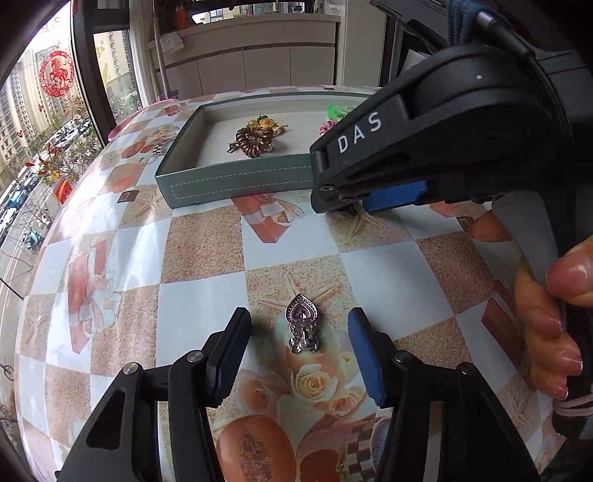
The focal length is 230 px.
Q: Has the silver heart pendant at pixel (x=302, y=327) got more than 9.1 inches of space between it and the camera? Answer yes or no.
A: No
Q: Estimate depth: the tabletop at pixel (x=192, y=296). Roughly is fine. Write numbers in words.
A: Five inches
Q: Give me the range from the camera to the surface at (x=341, y=84). Roughly is fine. Write numbers in words.
A: Forty-five inches
Q: Okay, the surface at (x=265, y=443) versus the surface at (x=205, y=155): which one's closer to the camera?
A: The surface at (x=265, y=443)
Q: Hey, which is nearer the camera, the surface at (x=373, y=210) or the surface at (x=440, y=344)?
A: The surface at (x=440, y=344)
Q: Tell me: the surface at (x=202, y=302) or the surface at (x=301, y=377), which is nearer the camera?
A: The surface at (x=301, y=377)
